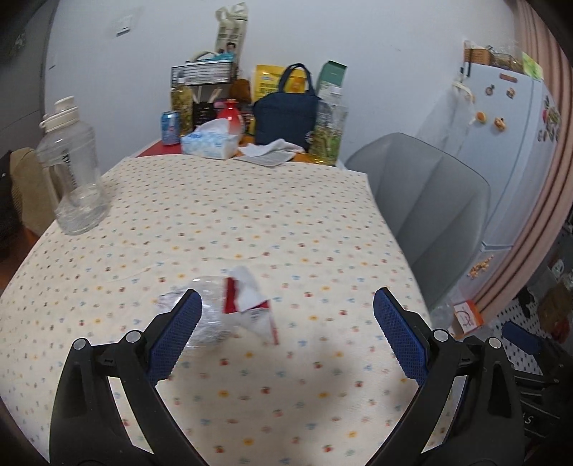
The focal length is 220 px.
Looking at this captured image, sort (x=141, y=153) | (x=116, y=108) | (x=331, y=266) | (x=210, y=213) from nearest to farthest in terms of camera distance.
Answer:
(x=331, y=266) < (x=210, y=213) < (x=141, y=153) < (x=116, y=108)

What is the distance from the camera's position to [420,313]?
24.2 centimetres

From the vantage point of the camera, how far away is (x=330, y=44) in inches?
27.66

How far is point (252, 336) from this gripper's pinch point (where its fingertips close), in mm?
105

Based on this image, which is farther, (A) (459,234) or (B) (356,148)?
(B) (356,148)

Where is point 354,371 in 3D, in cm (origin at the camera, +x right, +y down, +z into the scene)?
(6.8, 14.1, 17.8)

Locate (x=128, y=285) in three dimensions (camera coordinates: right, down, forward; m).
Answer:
(-0.192, 0.069, 0.212)

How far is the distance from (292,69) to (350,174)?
0.45 metres

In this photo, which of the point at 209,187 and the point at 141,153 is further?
the point at 141,153

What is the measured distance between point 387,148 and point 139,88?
1.13 metres

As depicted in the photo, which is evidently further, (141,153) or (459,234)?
(141,153)

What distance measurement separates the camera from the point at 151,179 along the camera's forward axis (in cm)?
42.5

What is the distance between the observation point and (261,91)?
0.70m

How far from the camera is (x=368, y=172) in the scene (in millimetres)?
622

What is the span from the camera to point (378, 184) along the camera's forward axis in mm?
627

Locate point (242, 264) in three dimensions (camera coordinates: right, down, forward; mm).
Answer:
(-56, 44, 275)

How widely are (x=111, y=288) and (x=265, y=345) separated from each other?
0.654ft

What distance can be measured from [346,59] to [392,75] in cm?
24.1

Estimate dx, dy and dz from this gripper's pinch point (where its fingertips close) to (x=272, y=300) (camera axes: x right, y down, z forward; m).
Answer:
(-0.015, 0.045, 0.108)

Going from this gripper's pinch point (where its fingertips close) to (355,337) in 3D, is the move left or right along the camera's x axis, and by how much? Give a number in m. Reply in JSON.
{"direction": "right", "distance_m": 0.075}

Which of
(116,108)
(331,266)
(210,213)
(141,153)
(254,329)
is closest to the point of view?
(254,329)

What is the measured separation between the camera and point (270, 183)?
0.46m

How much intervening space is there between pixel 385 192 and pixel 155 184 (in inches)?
24.53

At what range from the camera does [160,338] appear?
6.6 cm

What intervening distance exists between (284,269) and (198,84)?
81.4 cm

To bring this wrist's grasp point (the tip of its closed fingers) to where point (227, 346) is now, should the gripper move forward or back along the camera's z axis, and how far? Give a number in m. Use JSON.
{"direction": "forward", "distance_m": 0.056}

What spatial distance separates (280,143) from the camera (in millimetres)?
623
